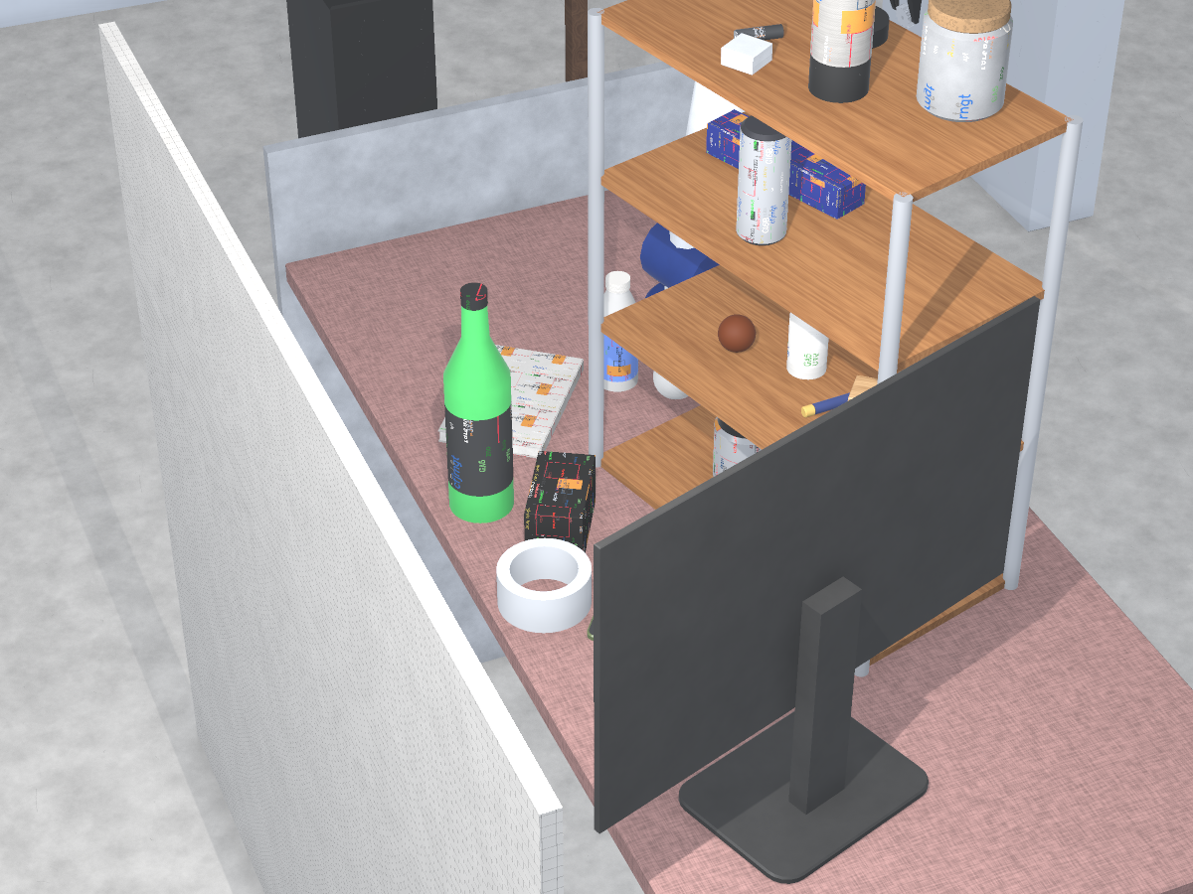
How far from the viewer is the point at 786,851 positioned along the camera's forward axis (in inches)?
95.77

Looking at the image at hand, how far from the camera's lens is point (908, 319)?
2470mm

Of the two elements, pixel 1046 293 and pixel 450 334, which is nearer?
pixel 1046 293

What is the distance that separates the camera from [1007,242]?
481.0 cm

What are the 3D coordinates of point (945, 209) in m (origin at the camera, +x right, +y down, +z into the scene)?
(0.698, -0.476, 4.907)

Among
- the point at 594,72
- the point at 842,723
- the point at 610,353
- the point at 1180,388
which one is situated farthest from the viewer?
the point at 1180,388

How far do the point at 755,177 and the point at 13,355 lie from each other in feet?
7.692

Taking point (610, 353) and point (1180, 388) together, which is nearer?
point (610, 353)

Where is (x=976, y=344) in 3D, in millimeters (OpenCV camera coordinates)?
(359, -97, 2315)

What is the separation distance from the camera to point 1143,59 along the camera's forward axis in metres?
5.389

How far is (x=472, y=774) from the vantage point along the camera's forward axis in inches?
83.96

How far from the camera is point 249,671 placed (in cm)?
313.0

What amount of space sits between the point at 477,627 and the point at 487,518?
0.987 m

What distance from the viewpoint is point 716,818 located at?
2469mm

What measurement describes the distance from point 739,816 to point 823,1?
0.811 metres

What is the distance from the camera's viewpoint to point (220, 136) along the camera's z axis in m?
5.128

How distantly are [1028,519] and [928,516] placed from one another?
483 mm
